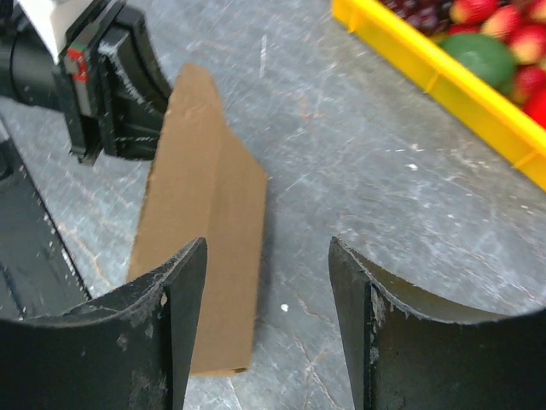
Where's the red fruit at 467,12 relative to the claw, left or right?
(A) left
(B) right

B

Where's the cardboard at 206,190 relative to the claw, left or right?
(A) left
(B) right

A

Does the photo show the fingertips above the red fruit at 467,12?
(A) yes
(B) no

B

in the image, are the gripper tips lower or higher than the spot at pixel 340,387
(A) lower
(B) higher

B

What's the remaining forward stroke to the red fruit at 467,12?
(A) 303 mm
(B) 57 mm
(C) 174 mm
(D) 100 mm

A

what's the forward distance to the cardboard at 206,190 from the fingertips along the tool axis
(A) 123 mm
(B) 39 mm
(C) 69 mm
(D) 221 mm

C

